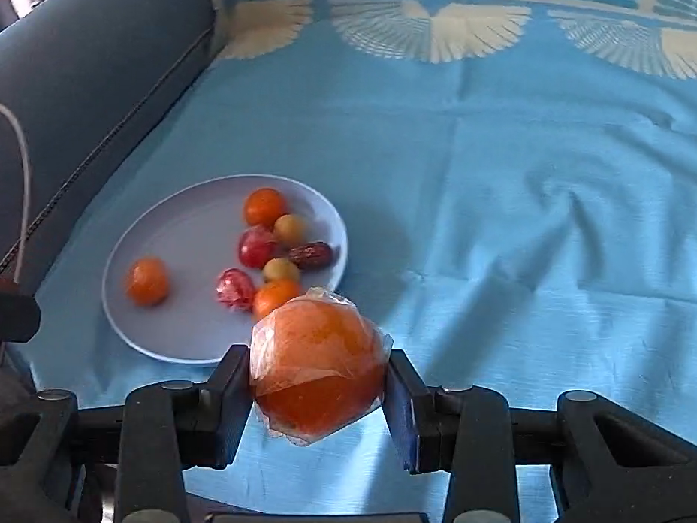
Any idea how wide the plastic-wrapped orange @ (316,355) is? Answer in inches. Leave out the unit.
1.3
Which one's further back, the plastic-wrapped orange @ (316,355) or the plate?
plate
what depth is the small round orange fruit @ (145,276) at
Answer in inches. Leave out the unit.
16.8
